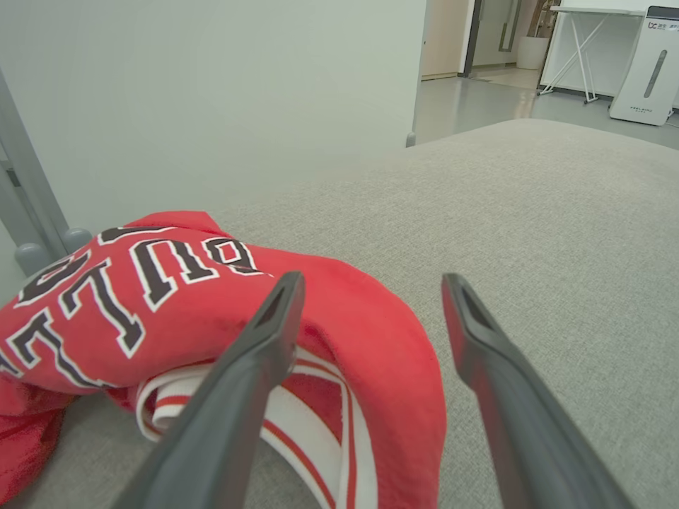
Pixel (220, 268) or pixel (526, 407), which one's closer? pixel (526, 407)
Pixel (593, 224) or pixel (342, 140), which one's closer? pixel (593, 224)
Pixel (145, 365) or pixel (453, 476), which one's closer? pixel (145, 365)
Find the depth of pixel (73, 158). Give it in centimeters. 56.0 centimeters
